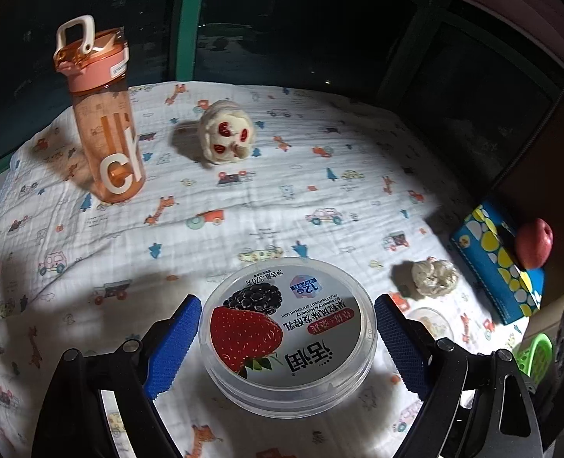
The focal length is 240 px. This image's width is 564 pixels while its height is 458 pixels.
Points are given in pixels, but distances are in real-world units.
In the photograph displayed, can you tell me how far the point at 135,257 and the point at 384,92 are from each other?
0.794m

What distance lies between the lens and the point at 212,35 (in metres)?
0.339

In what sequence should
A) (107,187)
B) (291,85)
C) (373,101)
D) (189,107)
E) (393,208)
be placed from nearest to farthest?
(107,187)
(393,208)
(189,107)
(291,85)
(373,101)

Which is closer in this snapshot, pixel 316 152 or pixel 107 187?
pixel 107 187

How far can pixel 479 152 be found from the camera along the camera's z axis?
472 mm

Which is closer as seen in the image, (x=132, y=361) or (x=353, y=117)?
(x=132, y=361)

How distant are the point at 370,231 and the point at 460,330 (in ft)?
0.697

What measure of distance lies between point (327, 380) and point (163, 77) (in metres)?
0.518

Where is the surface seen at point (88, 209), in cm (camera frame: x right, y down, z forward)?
(-26.1, -2.7, 24.4)

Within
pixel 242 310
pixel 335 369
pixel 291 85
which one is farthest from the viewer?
pixel 291 85

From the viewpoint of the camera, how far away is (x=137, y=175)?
0.860 feet

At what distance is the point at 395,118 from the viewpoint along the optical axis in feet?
2.063

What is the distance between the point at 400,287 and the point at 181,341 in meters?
0.286

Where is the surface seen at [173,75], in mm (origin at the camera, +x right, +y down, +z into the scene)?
(-211, -297, 358)

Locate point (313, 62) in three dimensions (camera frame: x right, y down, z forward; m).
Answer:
(0.074, -0.411, 0.484)

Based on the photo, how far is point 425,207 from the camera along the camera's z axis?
1.321ft

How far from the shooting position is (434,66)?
0.495m

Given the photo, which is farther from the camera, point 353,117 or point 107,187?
point 353,117

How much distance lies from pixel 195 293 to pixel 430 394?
0.224 meters

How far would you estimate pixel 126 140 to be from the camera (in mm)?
216

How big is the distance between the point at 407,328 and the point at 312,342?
0.133 feet

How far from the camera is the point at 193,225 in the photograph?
0.269m

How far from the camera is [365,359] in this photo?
91mm
